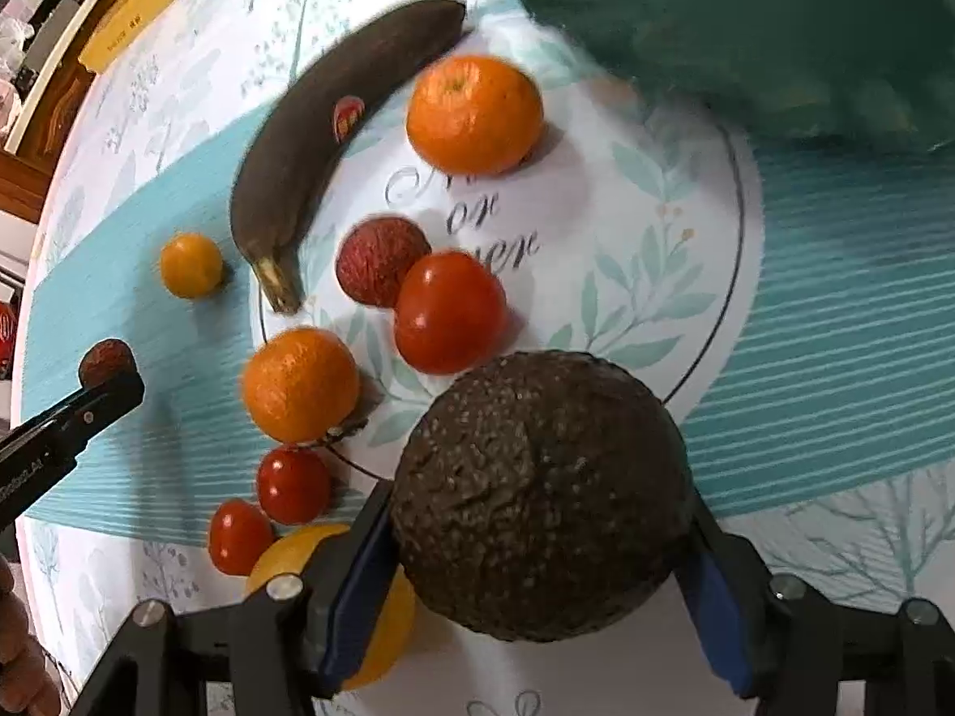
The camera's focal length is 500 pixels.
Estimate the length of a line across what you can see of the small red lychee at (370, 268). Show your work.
Actual size ≈ 3.1 cm
Opposite edges: (351, 298), (405, 217)
Size in pixels = √((405 - 351)² + (298 - 217)²) = 97 px
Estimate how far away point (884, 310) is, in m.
0.125
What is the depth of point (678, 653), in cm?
12.4
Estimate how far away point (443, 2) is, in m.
0.170
